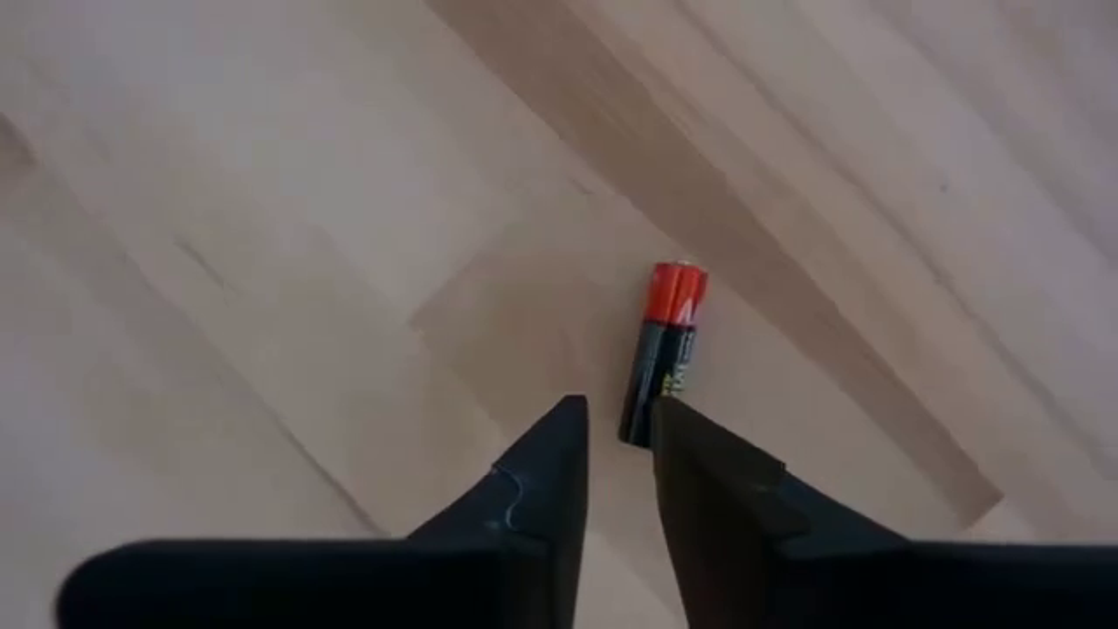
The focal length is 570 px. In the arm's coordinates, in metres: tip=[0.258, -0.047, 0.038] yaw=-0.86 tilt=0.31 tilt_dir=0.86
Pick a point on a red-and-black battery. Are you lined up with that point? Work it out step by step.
Red-and-black battery: pixel (676, 287)
Where the gripper would land: (608, 377)
Gap right in the image: about 0.017 m
Gap up in the image: about 0.025 m
Image right, in the arm's axes = (cos(yaw), sin(yaw)) = (cos(-0.86), sin(-0.86)) = (0.652, -0.758)
Image up, in the arm's axes = (-sin(yaw), cos(yaw)) = (0.758, 0.652)
Move = gap right * image right + gap up * image up = 0.017 * (0.652, -0.758) + 0.025 * (0.758, 0.652) = (0.030, 0.003) m
Goal = tip + move = (0.258, -0.047) + (0.030, 0.003) = (0.288, -0.044) m
Distance to move = sqrt(0.030^2 + 0.003^2) = 0.030 m
Lined up (within 0.02 m)? 0.030 >= 0.02, so no
